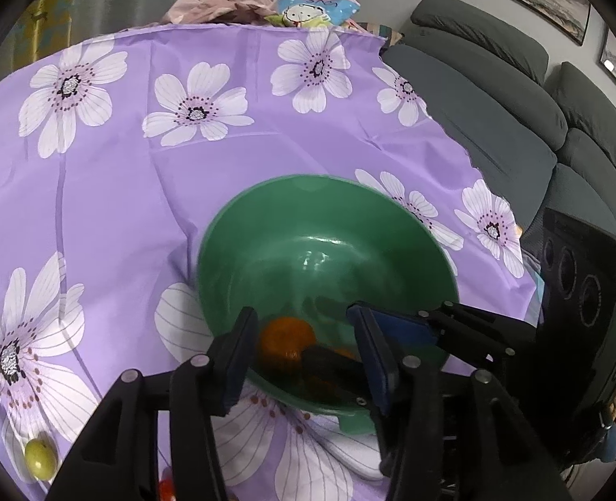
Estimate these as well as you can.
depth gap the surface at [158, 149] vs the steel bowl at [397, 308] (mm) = No steel bowl in this image
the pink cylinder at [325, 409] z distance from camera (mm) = Not visible
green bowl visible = Yes
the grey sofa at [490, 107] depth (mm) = 508
